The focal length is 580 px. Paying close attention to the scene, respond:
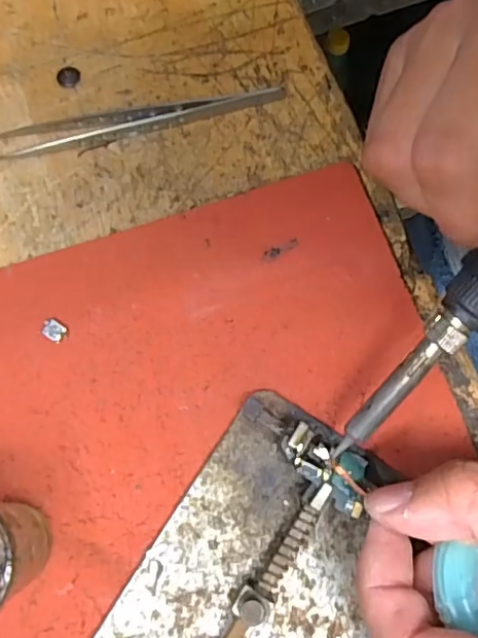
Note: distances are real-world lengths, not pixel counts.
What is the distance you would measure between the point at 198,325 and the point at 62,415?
0.205 ft

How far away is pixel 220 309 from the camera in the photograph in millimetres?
238

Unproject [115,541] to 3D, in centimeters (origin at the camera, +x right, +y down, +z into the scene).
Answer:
(-4.4, 8.0, 21.8)

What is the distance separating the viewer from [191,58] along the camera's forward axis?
27.2 cm

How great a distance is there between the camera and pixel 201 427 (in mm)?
227

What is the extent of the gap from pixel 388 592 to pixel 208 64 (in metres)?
0.230

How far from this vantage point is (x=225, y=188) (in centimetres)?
25.7

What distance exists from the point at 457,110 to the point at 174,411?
0.146m

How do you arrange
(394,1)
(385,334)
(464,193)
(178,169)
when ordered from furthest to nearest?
1. (394,1)
2. (178,169)
3. (385,334)
4. (464,193)

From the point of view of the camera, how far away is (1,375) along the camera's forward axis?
0.766 ft

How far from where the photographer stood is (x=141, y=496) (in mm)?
222

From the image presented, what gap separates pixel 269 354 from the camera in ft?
0.766

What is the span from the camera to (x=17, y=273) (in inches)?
9.63

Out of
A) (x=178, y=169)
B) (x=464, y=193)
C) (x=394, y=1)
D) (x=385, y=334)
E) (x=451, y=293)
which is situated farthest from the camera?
(x=394, y=1)

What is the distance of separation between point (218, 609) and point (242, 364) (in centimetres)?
8.6

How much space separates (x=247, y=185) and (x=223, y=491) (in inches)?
5.05

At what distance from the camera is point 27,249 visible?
0.251 metres

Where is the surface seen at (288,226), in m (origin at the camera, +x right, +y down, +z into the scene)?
(0.021, -0.040, 0.246)

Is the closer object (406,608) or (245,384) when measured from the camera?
(406,608)

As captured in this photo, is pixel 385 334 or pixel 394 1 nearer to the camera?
pixel 385 334

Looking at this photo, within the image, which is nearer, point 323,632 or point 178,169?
point 323,632

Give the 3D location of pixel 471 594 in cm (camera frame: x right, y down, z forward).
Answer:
(6.6, 7.7, 16.8)

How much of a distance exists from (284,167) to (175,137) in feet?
0.169
